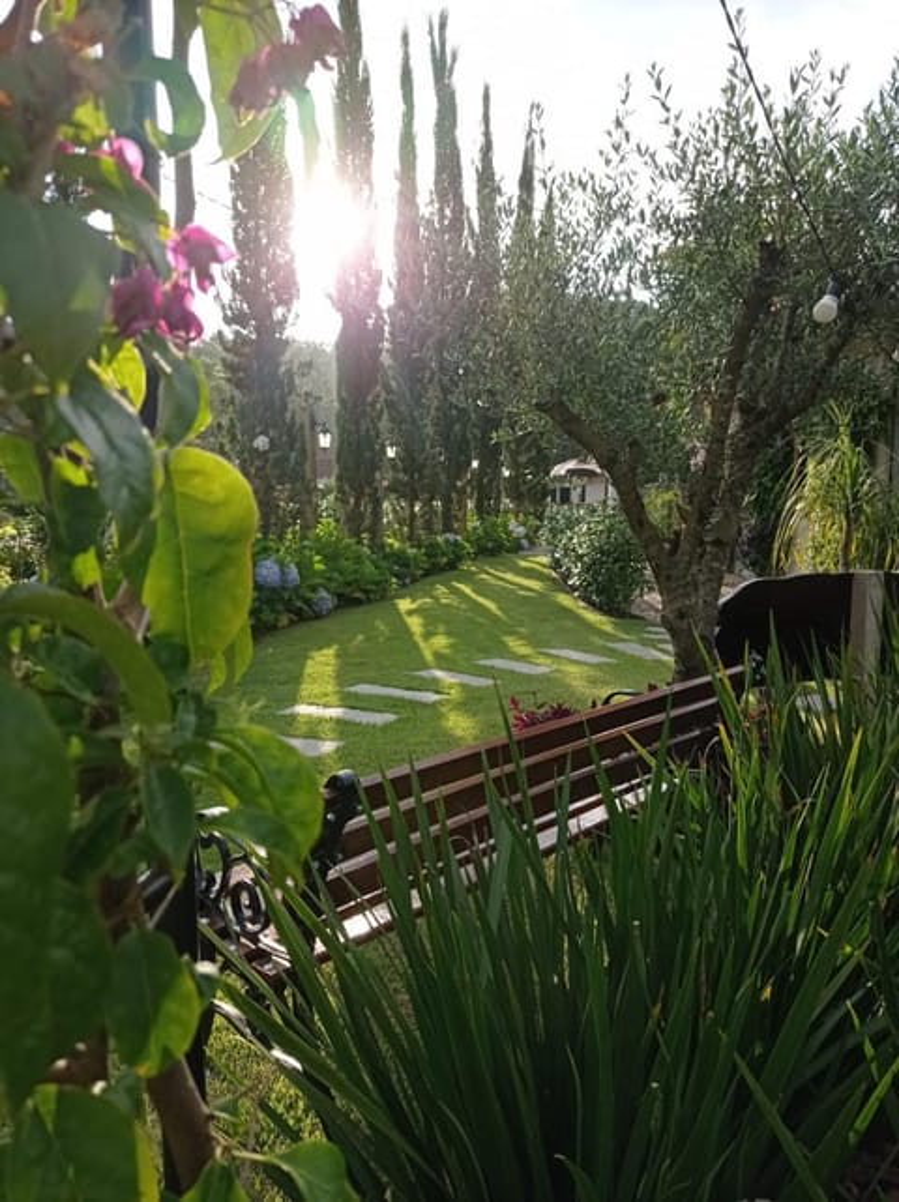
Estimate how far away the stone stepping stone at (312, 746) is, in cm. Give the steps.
Opposite edges: (283, 738), (341, 744)
Real size ≈ 33.4 cm
Size in pixels = √((341 - 283)² + (744 - 738)²) = 58 px
Focal length ≈ 950 px
Distance = focal length · real size / size in pixels = 950 · 33.4 / 58 = 547.1 cm
